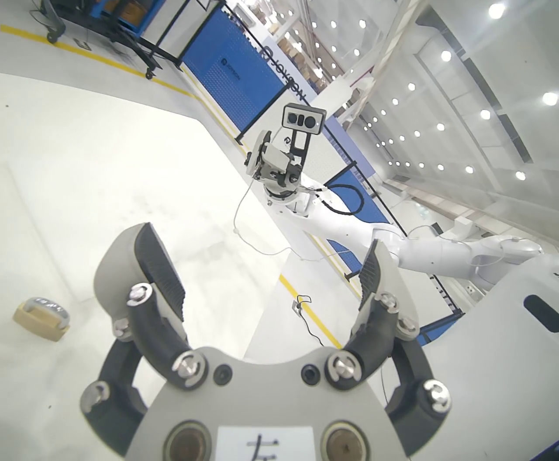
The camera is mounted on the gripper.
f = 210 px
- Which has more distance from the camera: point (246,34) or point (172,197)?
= point (246,34)
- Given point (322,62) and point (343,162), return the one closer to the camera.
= point (343,162)
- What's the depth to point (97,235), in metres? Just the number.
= 0.28
